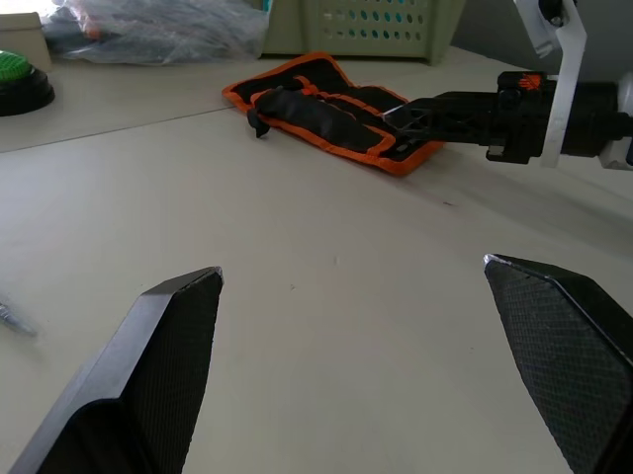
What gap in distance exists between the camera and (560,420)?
7.1 centimetres

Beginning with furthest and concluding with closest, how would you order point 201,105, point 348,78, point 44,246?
point 348,78
point 201,105
point 44,246

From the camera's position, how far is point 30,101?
32.3 centimetres

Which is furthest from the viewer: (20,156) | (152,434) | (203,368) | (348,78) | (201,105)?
(348,78)

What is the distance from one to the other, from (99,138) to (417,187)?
255mm

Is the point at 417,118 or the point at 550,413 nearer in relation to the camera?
the point at 550,413

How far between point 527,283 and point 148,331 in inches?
2.94

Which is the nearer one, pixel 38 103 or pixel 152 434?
pixel 152 434

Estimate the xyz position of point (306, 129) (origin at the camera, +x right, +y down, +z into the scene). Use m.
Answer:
(-0.009, -0.092, 0.344)

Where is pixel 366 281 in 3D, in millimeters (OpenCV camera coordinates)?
(28, 26, 217)

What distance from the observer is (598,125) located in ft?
0.759

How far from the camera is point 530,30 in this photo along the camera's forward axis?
9.53 inches

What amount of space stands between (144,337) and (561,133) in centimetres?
26.4

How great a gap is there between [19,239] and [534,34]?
0.326 m

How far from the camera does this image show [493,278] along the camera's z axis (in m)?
0.097

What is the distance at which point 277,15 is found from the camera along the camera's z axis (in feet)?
1.591

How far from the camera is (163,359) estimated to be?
0.065m

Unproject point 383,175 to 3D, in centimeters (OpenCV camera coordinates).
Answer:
(5.3, -4.8, 31.3)

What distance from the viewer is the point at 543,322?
0.076m

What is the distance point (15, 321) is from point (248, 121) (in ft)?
0.823

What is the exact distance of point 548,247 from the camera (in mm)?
256

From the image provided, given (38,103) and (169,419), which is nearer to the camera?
(169,419)

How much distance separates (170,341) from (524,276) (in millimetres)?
72
